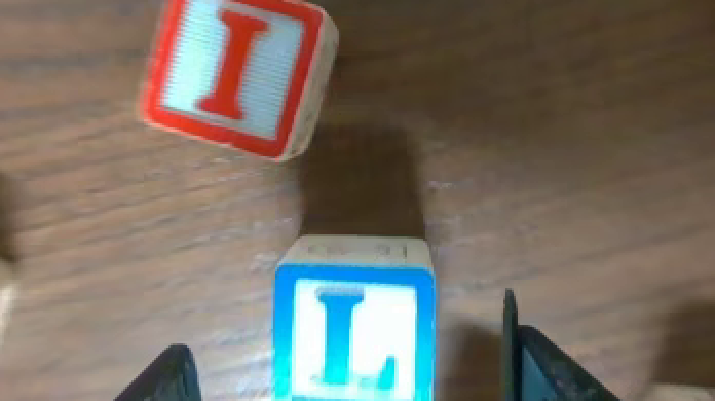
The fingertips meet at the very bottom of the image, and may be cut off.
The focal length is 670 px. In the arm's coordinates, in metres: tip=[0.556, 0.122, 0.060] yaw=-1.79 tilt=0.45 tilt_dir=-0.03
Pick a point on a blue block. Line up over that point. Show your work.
Blue block: pixel (352, 311)
Where the gripper would land: (348, 345)
Error right in the picture: about 0.001 m
Error up in the picture: about 0.006 m
Picture right, in the arm's axes = (cos(yaw), sin(yaw)) = (cos(-1.79), sin(-1.79)) = (-0.217, -0.976)
Picture up, in the arm's axes = (-sin(yaw), cos(yaw)) = (0.976, -0.217)
Move = error right * picture right + error up * picture up = 0.001 * (-0.217, -0.976) + 0.006 * (0.976, -0.217) = (0.006, -0.002) m
New position = tip + move = (0.556, 0.122) + (0.006, -0.002) = (0.562, 0.120) m
Distance to move = sqrt(0.006^2 + (-0.002)^2) = 0.006 m
Lined up before the move (within 0.02 m)? 0.006 < 0.02, so yes
